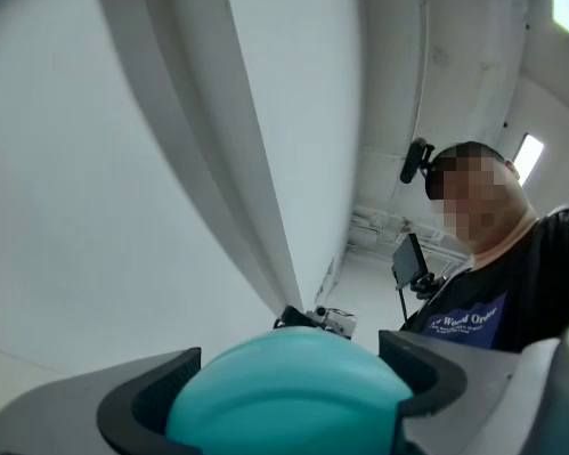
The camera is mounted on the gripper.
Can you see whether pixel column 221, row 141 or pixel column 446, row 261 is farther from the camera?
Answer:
Pixel column 446, row 261
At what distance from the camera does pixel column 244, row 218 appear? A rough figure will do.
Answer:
66 cm
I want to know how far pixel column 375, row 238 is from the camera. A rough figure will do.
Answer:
252 cm
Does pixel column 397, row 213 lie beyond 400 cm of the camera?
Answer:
No
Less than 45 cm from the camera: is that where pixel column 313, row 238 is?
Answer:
No
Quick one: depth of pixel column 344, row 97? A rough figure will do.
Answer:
83 cm
